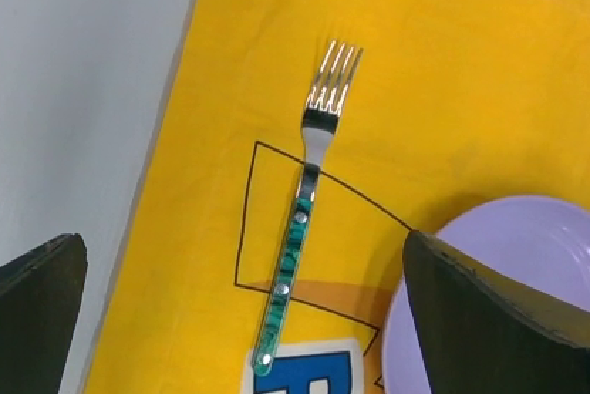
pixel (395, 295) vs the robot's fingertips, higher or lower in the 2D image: Lower.
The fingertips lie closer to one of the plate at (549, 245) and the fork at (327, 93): the fork.
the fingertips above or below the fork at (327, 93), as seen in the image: Below.
